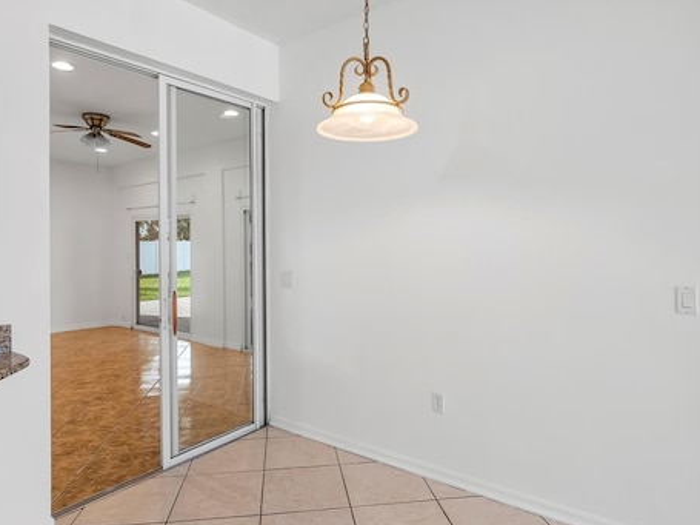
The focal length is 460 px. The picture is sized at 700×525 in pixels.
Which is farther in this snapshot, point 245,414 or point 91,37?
point 245,414

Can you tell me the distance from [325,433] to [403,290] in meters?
1.22

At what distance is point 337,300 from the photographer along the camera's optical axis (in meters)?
3.15

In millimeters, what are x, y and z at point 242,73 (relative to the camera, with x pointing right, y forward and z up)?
(-748, 3128, 1308)

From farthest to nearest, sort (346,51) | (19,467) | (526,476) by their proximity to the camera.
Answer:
(346,51)
(526,476)
(19,467)

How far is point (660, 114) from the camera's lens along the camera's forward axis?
2094 mm

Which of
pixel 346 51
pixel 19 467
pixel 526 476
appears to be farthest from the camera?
pixel 346 51

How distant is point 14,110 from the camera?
203 cm

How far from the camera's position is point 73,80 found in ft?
12.9

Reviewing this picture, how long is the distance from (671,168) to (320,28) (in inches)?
90.9

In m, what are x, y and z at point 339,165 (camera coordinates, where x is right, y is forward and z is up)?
(-0.08, 3.11, 0.66)

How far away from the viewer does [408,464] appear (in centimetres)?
284

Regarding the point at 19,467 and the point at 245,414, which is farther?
the point at 245,414

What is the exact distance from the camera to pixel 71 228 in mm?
7582

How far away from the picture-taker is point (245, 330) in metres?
3.42

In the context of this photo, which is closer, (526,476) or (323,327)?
(526,476)

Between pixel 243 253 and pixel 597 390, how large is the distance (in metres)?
2.41

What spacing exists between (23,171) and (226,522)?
6.42 feet

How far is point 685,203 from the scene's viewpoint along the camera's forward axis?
205 cm

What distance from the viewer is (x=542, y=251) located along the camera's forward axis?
2.39 metres

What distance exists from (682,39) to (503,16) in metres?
0.84

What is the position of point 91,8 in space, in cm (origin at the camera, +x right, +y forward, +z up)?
(-133, 230, 130)

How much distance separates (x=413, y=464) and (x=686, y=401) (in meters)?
1.48
